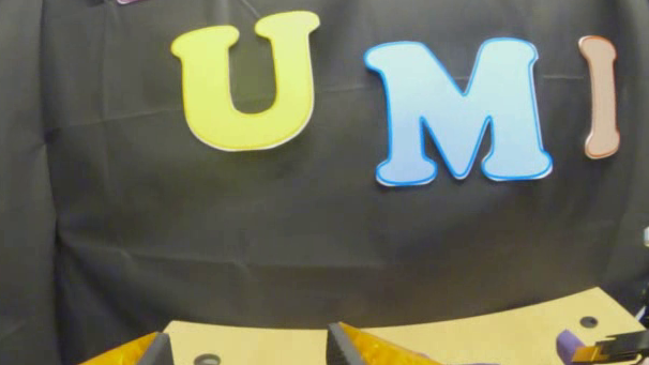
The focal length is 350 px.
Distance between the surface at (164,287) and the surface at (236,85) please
About 623 millimetres, straight-line.
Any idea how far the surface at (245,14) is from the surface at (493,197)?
Just about 763 millimetres.
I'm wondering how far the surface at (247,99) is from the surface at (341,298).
They're about 562 millimetres apart.
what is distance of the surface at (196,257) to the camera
It's roughly 779 millimetres from the lens.
